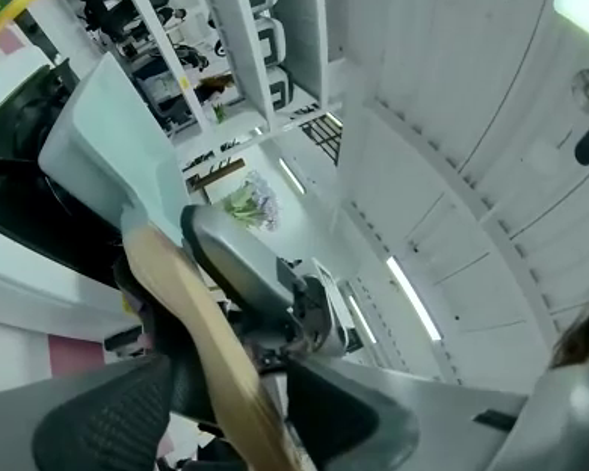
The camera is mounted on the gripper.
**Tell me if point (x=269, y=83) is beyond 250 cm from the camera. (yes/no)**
No

